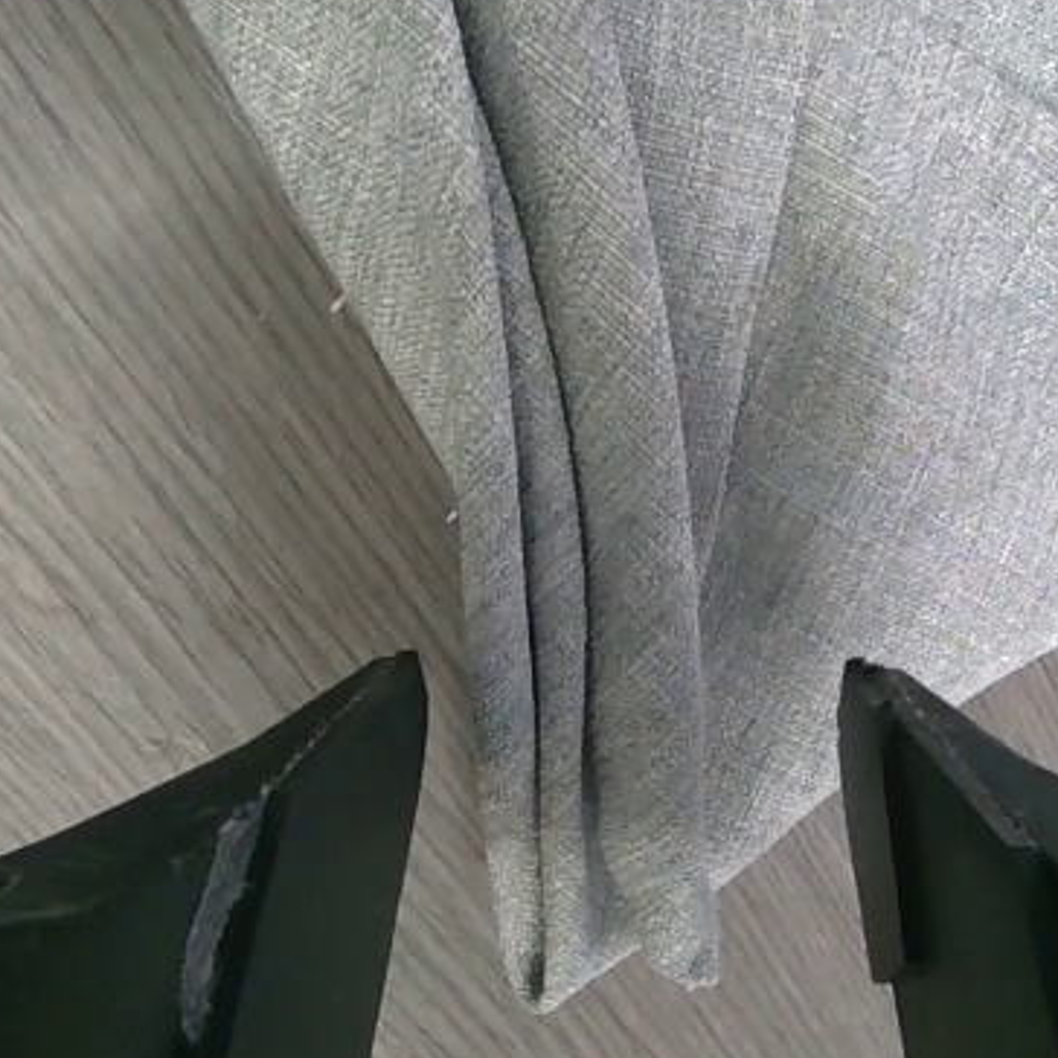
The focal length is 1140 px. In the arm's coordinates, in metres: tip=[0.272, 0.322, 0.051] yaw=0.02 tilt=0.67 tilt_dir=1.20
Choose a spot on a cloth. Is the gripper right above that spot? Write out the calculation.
Cloth: pixel (867, 257)
Where the gripper would land: (603, 657)
Error right in the picture ≈ 0.046 m
Error up in the picture ≈ 0.056 m
Picture right, in the arm's axes = (cos(yaw), sin(yaw)) = (cos(0.02), sin(0.02)) = (1.000, 0.020)
Picture up, in the arm's axes = (-sin(yaw), cos(yaw)) = (-0.020, 1.000)
Move = error right · picture right + error up · picture up = 0.046 · (1.000, 0.020) + 0.056 · (-0.020, 1.000) = (0.045, 0.057) m
Target = tip + move = (0.272, 0.322) + (0.045, 0.057) = (0.317, 0.379) m
Length of the move = √(0.045² + 0.057²) = 0.073 m
Lined up (within 0.02 m)? 0.073 ≥ 0.02, so no
